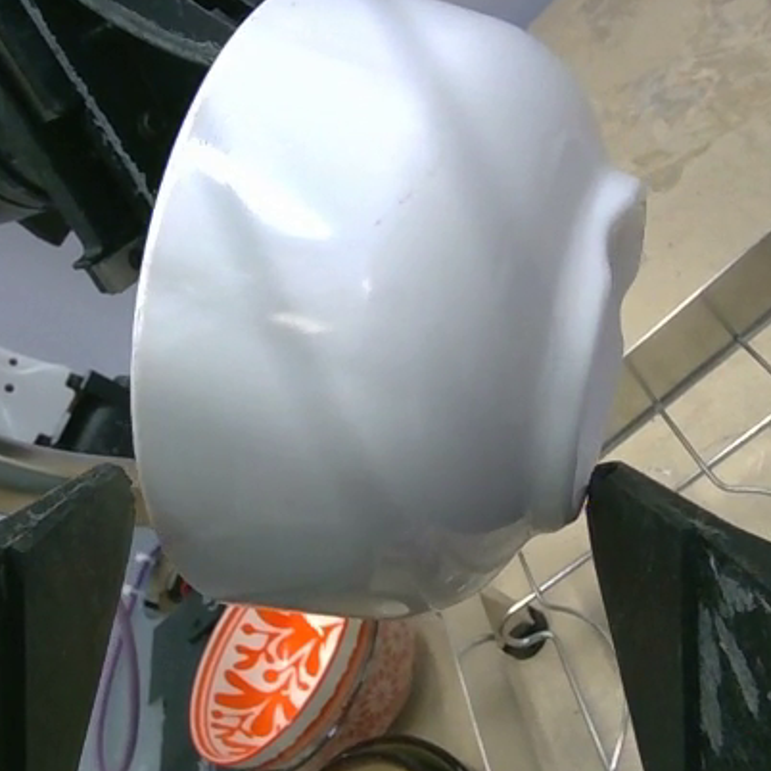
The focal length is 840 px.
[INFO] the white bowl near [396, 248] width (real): 6.5 cm
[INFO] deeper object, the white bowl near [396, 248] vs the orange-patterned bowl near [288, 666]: the orange-patterned bowl
